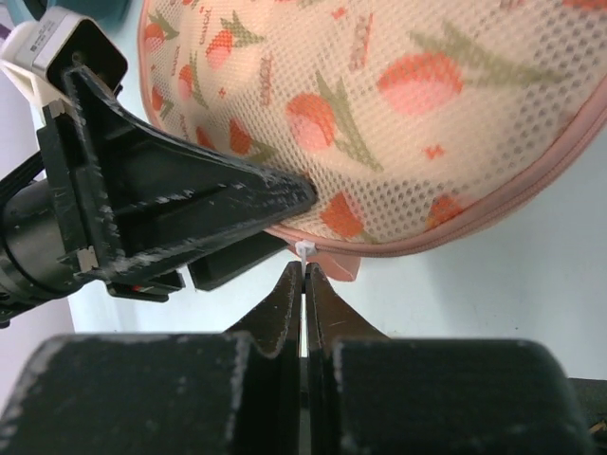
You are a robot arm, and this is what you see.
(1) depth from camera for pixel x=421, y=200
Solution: 13.2 centimetres
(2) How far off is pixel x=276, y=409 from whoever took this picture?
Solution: 5.5 centimetres
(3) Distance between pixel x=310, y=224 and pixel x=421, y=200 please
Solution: 5.1 centimetres
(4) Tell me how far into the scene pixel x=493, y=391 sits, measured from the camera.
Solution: 3.2 centimetres
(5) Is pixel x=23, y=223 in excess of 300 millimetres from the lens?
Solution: No
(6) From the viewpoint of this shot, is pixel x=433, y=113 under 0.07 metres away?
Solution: No
